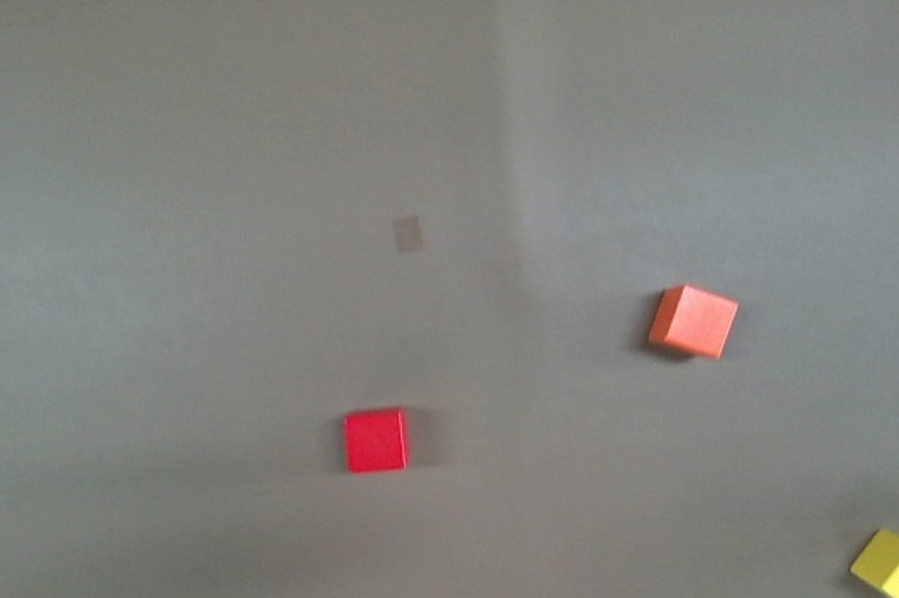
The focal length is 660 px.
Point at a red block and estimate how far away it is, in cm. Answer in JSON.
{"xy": [377, 441], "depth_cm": 54.6}
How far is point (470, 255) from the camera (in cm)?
57.8
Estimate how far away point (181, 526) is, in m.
0.598
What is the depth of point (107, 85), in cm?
56.2
